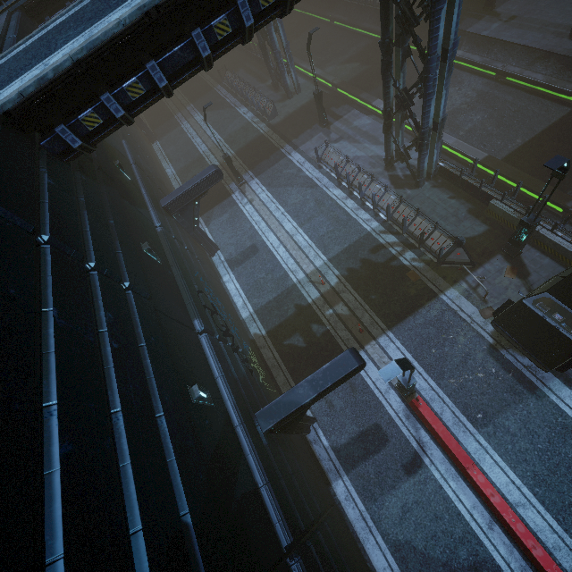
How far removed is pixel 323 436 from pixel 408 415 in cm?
363

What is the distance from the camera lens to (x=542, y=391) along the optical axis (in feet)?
34.5

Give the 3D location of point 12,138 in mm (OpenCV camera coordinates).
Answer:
(-5859, -3155, 6137)

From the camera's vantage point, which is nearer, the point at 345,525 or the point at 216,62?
the point at 345,525

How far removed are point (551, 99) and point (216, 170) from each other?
2051cm

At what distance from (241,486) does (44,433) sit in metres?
4.32

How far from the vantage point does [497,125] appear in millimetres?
17750

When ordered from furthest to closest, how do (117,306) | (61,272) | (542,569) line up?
(542,569) > (117,306) > (61,272)

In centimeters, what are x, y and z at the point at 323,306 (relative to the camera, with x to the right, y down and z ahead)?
(192, 104, 1483)

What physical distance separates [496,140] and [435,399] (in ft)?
52.5

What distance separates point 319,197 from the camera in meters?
18.3

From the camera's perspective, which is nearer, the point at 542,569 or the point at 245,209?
the point at 542,569

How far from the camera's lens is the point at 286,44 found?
21312mm

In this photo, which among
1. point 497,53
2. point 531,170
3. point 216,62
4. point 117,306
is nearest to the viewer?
point 117,306

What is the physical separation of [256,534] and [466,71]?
2884cm

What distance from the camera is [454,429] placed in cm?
1084

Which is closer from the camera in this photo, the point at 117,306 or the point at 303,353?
the point at 117,306

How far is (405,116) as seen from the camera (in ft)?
49.9

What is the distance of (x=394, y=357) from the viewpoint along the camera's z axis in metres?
12.6

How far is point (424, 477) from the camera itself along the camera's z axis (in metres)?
10.5

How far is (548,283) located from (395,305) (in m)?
5.52

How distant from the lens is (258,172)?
2142cm

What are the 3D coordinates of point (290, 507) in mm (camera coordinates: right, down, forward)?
(120, 5405, 6988)
